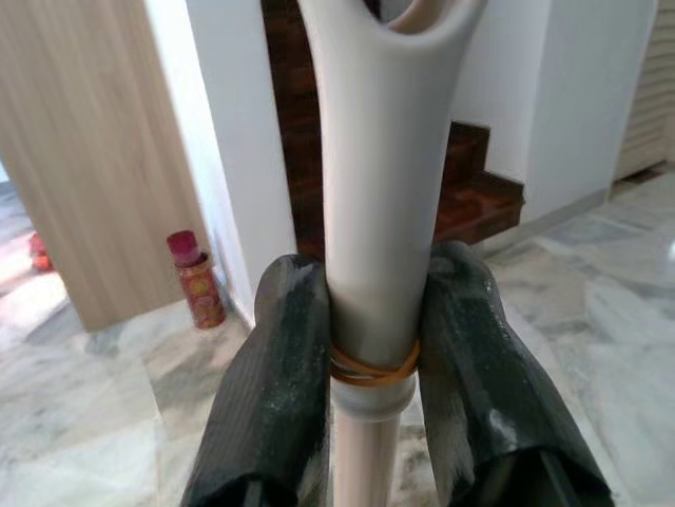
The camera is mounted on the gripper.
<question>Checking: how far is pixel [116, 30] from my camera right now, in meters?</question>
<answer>1.064 m</answer>
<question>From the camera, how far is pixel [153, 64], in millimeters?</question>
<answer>1136 mm</answer>
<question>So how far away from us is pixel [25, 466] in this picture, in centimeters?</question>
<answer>95.3 cm</answer>
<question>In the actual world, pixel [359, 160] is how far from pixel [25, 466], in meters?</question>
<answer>1.231 m</answer>
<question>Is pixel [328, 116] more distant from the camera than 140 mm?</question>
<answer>no</answer>
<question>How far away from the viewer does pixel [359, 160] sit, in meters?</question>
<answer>0.067 m</answer>
